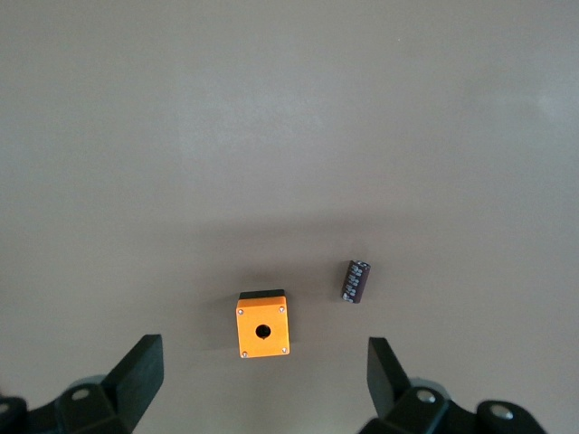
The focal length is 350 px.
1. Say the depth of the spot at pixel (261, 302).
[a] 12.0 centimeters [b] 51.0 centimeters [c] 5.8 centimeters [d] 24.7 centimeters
[b]
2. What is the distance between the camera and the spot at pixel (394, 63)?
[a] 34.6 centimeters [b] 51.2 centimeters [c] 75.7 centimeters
[b]
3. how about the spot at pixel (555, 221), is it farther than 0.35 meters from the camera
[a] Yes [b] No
[a]
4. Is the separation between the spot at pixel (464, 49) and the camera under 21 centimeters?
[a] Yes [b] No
[b]
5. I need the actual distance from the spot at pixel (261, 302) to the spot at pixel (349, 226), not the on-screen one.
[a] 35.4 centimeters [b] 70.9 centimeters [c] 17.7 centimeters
[c]
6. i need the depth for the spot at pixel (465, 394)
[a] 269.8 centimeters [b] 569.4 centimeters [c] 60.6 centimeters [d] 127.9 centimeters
[c]
